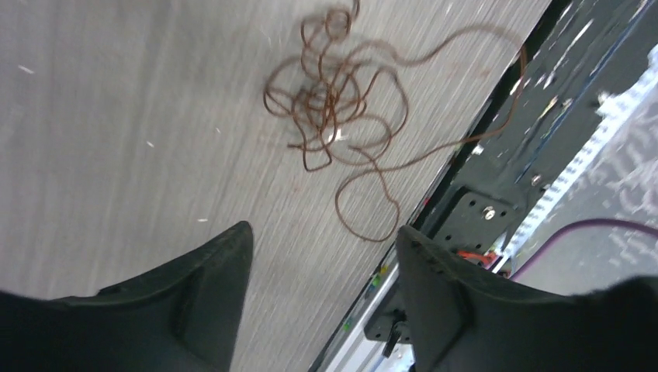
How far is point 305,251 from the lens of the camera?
0.300 metres

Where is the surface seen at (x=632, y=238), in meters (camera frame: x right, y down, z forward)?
(0.357, 0.059, 0.389)

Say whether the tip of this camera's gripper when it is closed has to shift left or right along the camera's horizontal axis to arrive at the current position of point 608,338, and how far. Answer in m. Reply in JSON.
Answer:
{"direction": "right", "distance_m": 0.036}

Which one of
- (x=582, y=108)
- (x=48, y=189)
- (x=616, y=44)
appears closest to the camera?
(x=48, y=189)

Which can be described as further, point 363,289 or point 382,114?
point 363,289

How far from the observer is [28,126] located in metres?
0.202

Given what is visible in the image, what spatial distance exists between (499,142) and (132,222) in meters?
0.300

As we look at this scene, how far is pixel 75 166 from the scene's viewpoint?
0.722 ft

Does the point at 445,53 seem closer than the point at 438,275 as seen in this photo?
No

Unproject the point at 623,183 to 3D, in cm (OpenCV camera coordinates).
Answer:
(29.8, -0.5, 33.6)

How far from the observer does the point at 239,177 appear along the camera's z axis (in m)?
0.250

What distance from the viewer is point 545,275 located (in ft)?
1.280

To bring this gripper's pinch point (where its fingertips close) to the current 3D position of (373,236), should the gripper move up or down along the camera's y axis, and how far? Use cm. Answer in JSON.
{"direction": "down", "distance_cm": 2.7}

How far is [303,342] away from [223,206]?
0.195m

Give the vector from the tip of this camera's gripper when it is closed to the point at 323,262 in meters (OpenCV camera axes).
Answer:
(-0.003, 0.051, 0.162)

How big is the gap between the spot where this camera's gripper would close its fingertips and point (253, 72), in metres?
0.122

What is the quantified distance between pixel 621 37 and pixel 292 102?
256 mm

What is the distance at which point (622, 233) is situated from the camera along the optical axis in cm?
37.9

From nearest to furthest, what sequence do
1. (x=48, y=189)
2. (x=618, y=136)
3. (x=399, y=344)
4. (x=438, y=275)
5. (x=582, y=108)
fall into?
(x=438, y=275) → (x=48, y=189) → (x=582, y=108) → (x=618, y=136) → (x=399, y=344)

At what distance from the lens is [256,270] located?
0.299 metres

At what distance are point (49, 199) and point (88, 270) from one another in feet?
0.221

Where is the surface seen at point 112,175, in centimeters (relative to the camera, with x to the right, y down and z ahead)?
(-14.9, -0.9, 22.8)

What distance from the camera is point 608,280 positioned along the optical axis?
42.3 centimetres

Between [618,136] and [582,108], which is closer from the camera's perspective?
[582,108]

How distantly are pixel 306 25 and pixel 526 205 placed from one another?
0.263 m

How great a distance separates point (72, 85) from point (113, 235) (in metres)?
0.112

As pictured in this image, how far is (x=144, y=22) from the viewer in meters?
0.188
